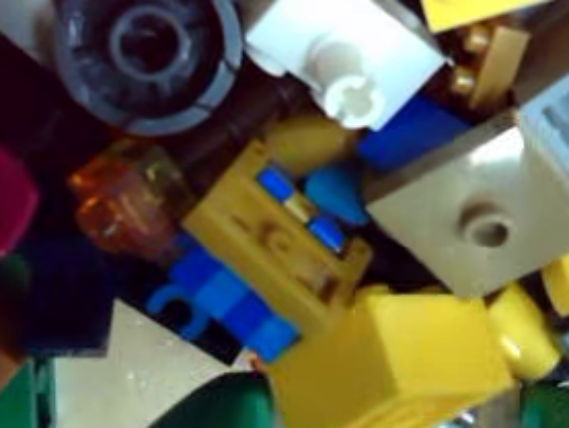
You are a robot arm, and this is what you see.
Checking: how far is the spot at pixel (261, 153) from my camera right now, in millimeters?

The spot at pixel (261, 153) sits about 79 millimeters away.

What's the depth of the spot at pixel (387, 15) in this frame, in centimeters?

Maybe 7.1 centimeters.

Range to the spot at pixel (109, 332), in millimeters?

It's roughly 94 millimeters from the lens.

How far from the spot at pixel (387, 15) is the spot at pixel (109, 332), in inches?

Approximately 2.1 inches.

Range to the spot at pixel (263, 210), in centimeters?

It's 7.5 centimeters away.

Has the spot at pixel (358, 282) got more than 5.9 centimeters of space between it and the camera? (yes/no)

yes

